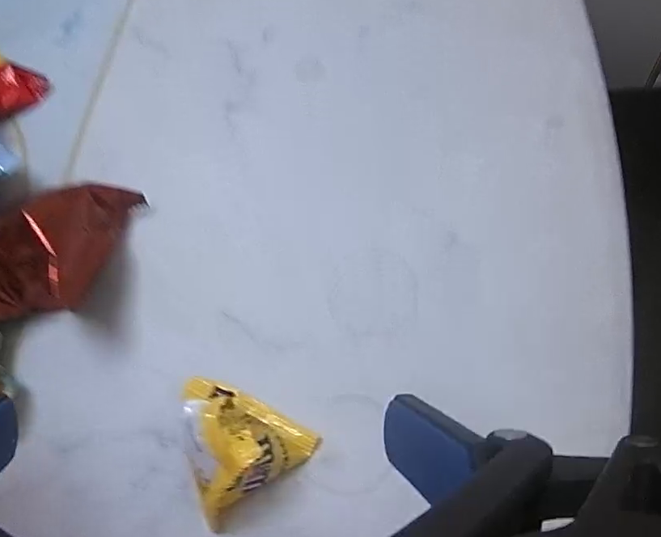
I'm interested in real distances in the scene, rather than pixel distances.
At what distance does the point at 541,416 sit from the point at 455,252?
3.50 inches

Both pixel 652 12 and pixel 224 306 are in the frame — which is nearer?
pixel 224 306

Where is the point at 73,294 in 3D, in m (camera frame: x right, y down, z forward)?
(-0.110, 0.012, 0.242)

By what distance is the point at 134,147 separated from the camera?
324mm

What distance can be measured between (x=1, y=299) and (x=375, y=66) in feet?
0.80

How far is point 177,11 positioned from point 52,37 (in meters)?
0.09

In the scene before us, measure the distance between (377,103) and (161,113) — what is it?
4.92 inches

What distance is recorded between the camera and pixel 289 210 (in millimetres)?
304

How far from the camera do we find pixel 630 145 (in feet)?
2.25

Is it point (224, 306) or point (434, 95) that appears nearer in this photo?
point (224, 306)

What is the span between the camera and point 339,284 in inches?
11.28

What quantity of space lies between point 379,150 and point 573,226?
0.363 ft

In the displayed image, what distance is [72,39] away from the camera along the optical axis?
36.5 cm

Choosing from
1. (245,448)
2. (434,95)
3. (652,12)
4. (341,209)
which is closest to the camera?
(245,448)

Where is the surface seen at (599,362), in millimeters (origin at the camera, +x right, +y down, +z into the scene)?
(130, 44, 266)

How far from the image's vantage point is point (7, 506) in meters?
0.24

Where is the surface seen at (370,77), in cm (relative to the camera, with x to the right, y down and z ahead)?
(2.6, -11.0, 33.8)

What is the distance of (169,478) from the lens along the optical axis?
0.822 feet

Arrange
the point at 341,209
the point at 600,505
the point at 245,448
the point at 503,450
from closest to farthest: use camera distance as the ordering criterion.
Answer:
the point at 600,505 < the point at 503,450 < the point at 245,448 < the point at 341,209

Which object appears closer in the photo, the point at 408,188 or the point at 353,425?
the point at 353,425

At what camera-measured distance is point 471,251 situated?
0.29 m

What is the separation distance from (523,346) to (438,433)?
0.17 m

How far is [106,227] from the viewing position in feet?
0.91
